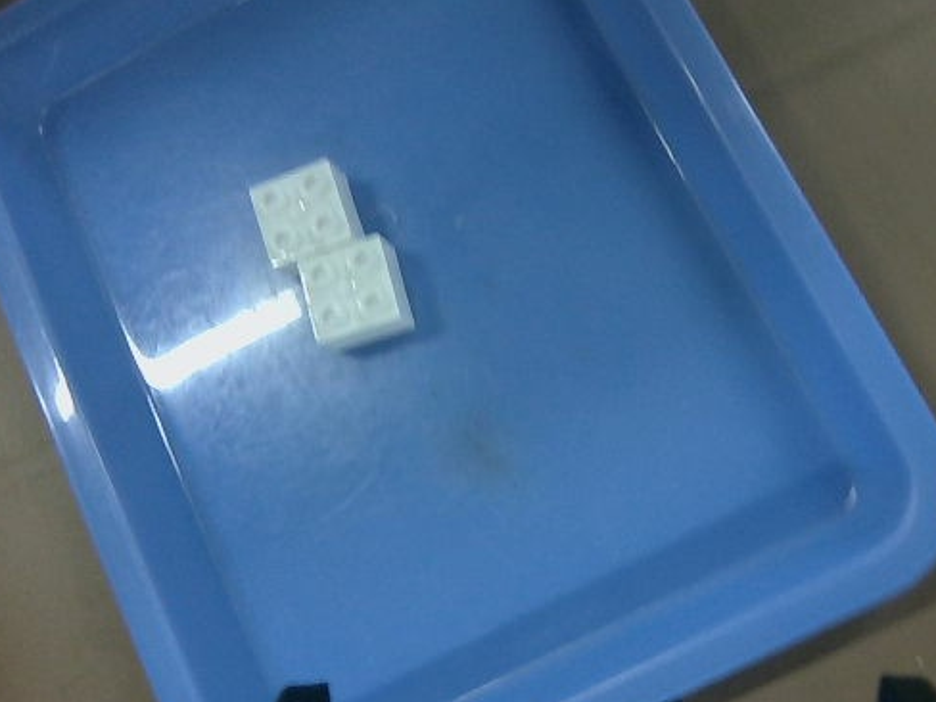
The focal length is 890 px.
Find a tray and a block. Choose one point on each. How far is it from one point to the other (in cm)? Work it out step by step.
Tray: pixel (647, 455), depth ≈ 31.2 cm
Block: pixel (351, 282), depth ≈ 31.6 cm
Difference in the image plane ≈ 12.1 cm
Depth difference = 31.6 - 31.2 = 0.4 cm
Distance = √(difference in the image plane² + depth difference²) = √(12.1² + 0.4²) = 12.1 cm
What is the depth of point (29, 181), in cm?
35.3
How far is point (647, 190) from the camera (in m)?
0.323
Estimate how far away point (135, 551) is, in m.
0.307
